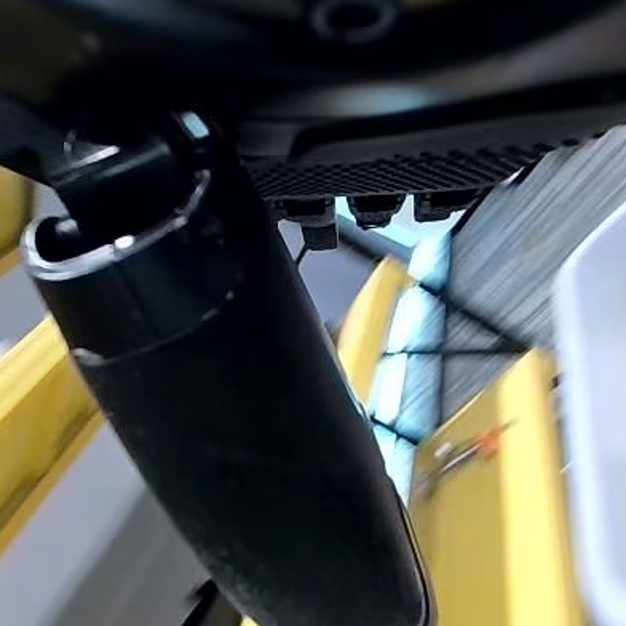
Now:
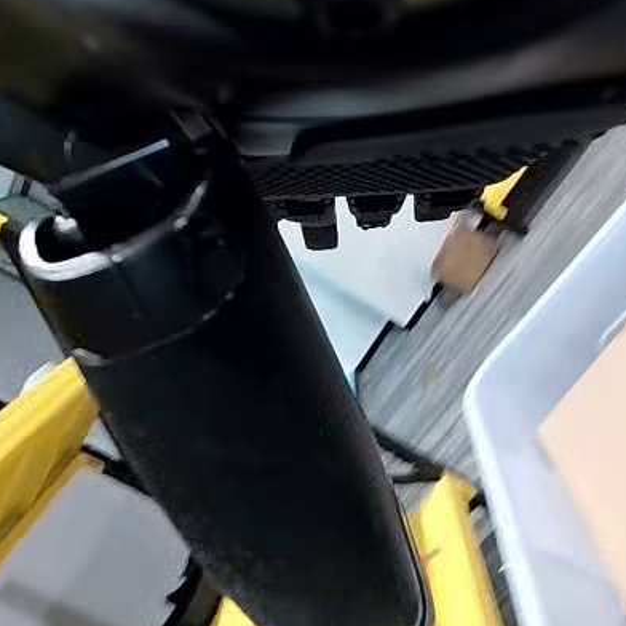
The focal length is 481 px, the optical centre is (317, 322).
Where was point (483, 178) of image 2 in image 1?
on the gripper
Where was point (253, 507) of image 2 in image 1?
on the gripper
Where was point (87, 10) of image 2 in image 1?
on the gripper
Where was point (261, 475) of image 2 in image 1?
on the gripper
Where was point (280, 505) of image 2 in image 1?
on the gripper
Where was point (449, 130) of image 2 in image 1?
on the gripper
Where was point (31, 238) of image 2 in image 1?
on the gripper
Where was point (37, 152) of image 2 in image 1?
on the gripper
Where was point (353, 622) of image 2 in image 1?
on the gripper
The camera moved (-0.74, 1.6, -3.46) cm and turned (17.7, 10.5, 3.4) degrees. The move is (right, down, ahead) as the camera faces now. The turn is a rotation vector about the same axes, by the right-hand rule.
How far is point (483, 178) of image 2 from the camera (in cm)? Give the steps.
In image 1: it moves with the camera, so can't triangulate
Depth ≈ 8.1 cm
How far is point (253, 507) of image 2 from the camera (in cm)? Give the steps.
In image 1: it moves with the camera, so can't triangulate
Depth ≈ 7.8 cm
